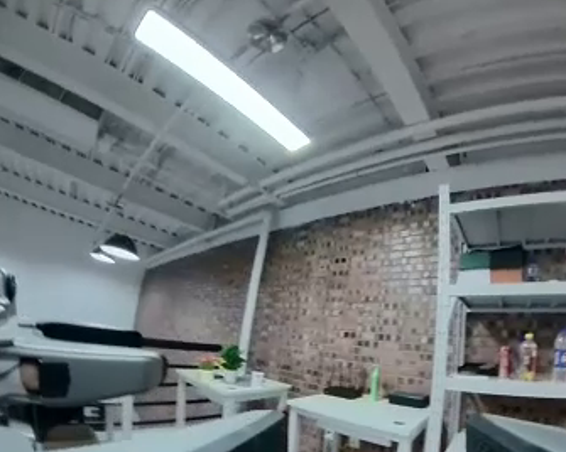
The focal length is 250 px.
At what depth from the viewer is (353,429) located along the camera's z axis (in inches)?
39.10

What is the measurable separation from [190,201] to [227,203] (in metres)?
1.122

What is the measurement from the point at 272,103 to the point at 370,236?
129.1 cm

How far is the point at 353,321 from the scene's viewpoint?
1898 mm

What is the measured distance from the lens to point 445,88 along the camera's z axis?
5.288ft

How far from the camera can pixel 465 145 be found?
1544 mm

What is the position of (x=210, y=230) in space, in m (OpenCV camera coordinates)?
(-1.235, 0.052, 4.572)

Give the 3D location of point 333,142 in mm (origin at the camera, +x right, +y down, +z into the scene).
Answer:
(454, -821, 2482)

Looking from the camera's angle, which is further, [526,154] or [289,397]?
[289,397]

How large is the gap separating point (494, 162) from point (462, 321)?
4.306 feet

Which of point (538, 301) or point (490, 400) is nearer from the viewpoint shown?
point (538, 301)

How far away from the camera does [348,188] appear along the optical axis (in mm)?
2594

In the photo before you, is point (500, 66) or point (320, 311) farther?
point (320, 311)

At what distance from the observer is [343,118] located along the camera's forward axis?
219.9 centimetres

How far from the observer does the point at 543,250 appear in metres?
1.074

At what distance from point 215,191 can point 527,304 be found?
140.34 inches

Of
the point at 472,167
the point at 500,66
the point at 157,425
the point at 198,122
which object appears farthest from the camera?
the point at 198,122

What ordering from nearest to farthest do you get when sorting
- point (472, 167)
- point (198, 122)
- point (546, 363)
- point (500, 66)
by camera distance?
1. point (546, 363)
2. point (500, 66)
3. point (472, 167)
4. point (198, 122)

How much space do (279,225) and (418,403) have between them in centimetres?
241.4

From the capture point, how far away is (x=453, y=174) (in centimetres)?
179.6

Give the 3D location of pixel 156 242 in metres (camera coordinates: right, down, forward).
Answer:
(-2.801, 0.265, 5.806)

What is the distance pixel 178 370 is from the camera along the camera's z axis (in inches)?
78.64

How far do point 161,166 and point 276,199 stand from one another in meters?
1.488
